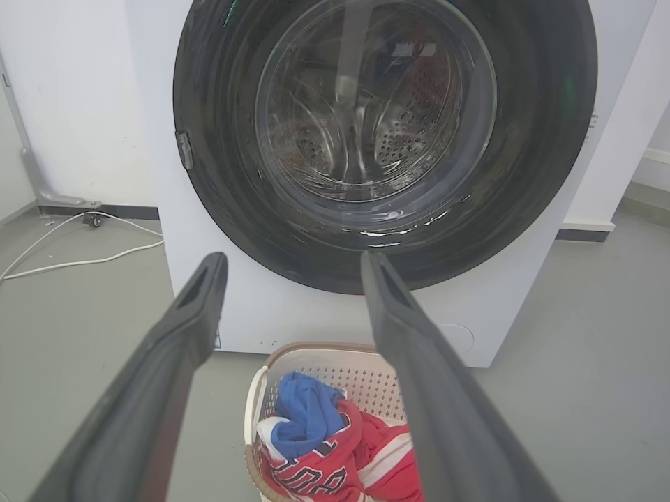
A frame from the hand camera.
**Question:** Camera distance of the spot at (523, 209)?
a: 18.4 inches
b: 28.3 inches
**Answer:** a

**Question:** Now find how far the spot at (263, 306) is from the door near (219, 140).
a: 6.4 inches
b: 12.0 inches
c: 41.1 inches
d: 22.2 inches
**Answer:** b

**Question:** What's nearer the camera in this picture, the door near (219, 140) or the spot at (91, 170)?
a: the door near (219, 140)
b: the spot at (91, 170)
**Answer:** a

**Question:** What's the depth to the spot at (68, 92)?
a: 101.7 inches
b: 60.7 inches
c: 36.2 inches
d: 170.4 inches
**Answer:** c

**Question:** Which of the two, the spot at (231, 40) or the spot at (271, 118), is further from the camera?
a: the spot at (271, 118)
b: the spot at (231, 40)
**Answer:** a

